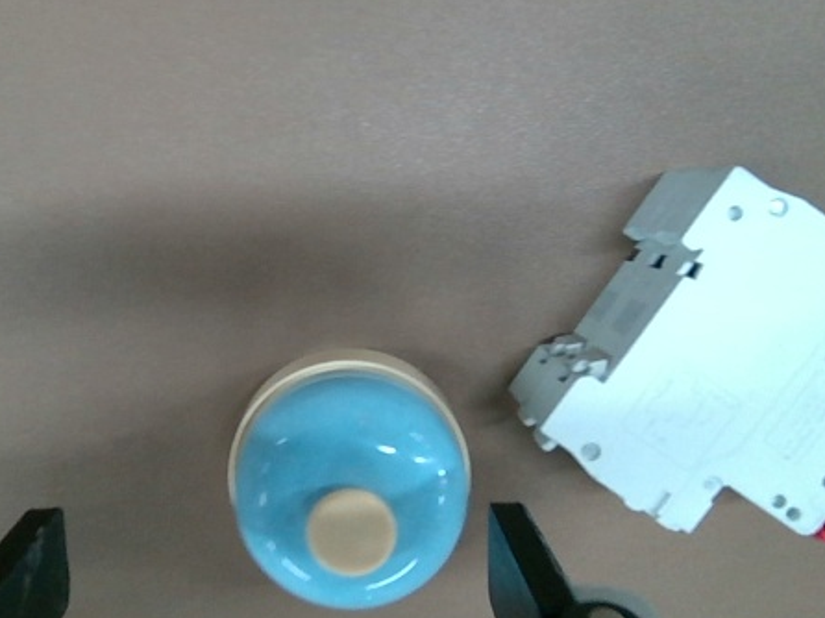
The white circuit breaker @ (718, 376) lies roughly 4 inches from the fingertips.
